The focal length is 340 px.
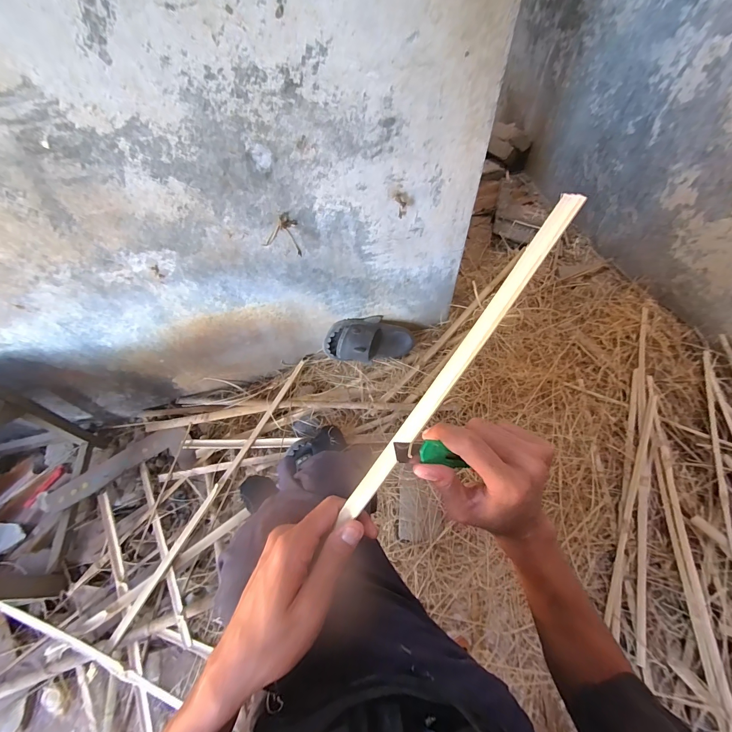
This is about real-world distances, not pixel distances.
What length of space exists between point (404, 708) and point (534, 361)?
0.898 m

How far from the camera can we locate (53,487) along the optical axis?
100.1 centimetres

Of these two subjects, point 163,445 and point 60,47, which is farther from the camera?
point 163,445

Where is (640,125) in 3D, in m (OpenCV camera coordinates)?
(0.846, -0.743, 1.044)

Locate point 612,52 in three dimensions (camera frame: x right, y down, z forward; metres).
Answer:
(0.781, -0.992, 1.070)

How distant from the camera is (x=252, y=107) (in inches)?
20.38

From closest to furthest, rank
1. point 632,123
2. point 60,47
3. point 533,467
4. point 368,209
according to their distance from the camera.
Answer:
point 533,467 → point 60,47 → point 368,209 → point 632,123

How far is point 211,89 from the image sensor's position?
487mm

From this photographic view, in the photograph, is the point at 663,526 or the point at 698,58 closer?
the point at 663,526

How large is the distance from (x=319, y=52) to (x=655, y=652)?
127.8cm

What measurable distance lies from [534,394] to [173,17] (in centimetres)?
101.9

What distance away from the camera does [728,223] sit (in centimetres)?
90.0

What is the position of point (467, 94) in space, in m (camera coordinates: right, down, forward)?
(0.174, -0.467, 0.581)

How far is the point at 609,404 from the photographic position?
3.045 feet

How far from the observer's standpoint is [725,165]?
2.860 ft

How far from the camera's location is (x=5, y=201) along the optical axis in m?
0.532

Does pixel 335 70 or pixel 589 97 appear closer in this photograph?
pixel 335 70

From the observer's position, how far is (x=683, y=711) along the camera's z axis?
67.7 cm

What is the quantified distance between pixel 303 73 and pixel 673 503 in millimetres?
1150

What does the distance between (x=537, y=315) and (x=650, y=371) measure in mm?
349

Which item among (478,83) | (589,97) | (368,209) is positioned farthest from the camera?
(589,97)

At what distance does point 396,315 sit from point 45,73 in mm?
825

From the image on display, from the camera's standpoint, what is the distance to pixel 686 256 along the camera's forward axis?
1015 millimetres
